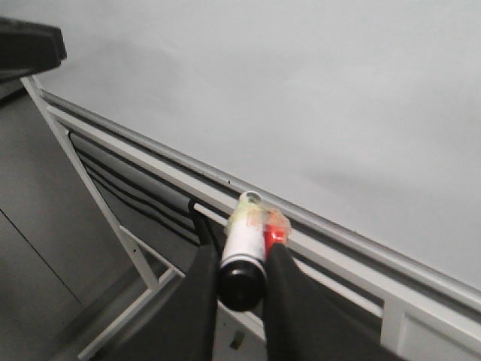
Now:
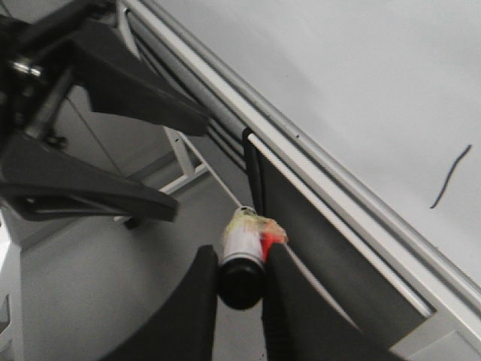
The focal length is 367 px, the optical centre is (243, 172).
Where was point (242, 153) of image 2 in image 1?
[193, 227]
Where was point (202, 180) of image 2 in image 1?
[169, 289]
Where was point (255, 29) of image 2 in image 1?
[172, 102]
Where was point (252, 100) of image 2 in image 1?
[186, 165]
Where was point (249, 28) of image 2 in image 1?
[168, 102]
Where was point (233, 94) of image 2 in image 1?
[171, 170]
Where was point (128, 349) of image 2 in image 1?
on the gripper
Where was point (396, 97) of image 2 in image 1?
[279, 111]
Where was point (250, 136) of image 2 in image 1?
[196, 206]
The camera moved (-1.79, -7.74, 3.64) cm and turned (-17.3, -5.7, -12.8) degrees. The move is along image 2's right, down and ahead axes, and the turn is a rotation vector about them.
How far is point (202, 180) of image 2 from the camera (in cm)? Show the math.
Same point in image 1: (169, 289)
Lens distortion: small
Without the rotation = (169, 289) rotated by (17.3, 5.7, 12.8) degrees = (198, 160)
Parallax in y = 160 − 180 = -20 px
Pixels from centre = 160 − 172 = -12 px
Depth = (focal length × move down − pixels from centre × move ahead) / parallax = (367 × (-7.74) − (-12) × 3.64) / (-20) = (-2840.58 − (-43.68)) / (-20) = -2796.9 / (-20) = 139.8 cm
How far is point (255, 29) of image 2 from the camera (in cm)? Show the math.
Same point in image 1: (172, 102)
Lens distortion: small
Without the rotation = (172, 102) rotated by (17.3, 5.7, 12.8) degrees = (235, -33)
Parallax in y = -33 − 29 = -62 px
Pixels from centre = -33 − 172 = -205 px
Depth = (focal length × move down − pixels from centre × move ahead) / parallax = (367 × (-7.74) − (-205) × 3.64) / (-62) = (-2840.58 − (-746.2)) / (-62) = -2094.38 / (-62) = 33.8 cm
